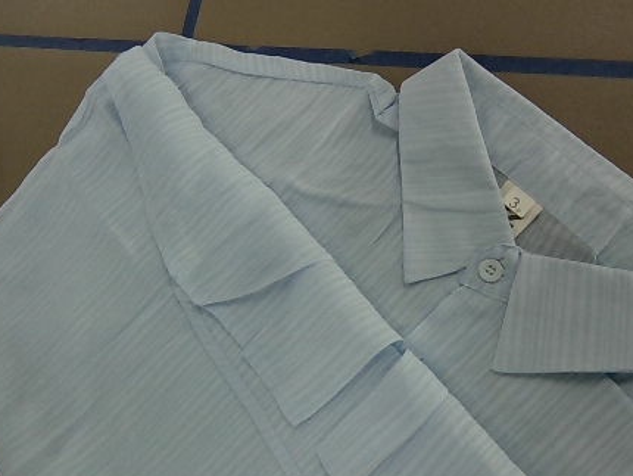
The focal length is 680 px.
Operator: What is the depth value of the point at <361, 332>? In centimetres, please. Digits only.
Robot: 37.8
Operator: What depth does the camera see the point at <47, 282> at? In centimetres, please. Digits only.
Robot: 45.3
Operator: Which sits in front relative to the camera, the point at <523, 154> or the point at <246, 96>?
Robot: point at <523, 154>
